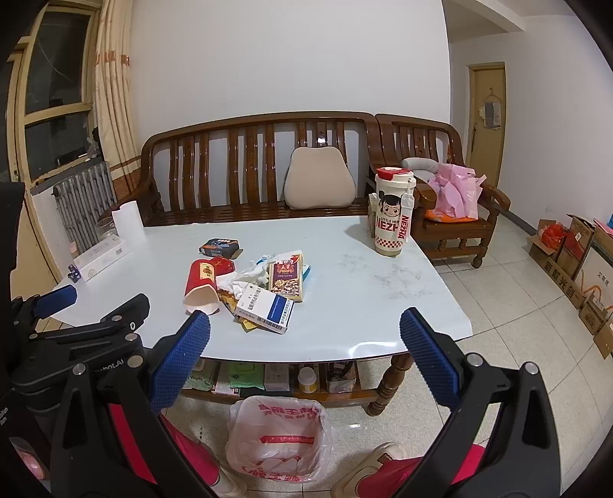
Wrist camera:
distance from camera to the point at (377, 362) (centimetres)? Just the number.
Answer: 81.5
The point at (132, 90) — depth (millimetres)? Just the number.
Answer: 1119
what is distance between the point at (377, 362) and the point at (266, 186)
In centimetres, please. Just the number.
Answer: 118.8
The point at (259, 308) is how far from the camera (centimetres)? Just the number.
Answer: 34.9
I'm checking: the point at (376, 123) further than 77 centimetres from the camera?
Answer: yes
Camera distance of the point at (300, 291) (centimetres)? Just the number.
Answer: 40.4
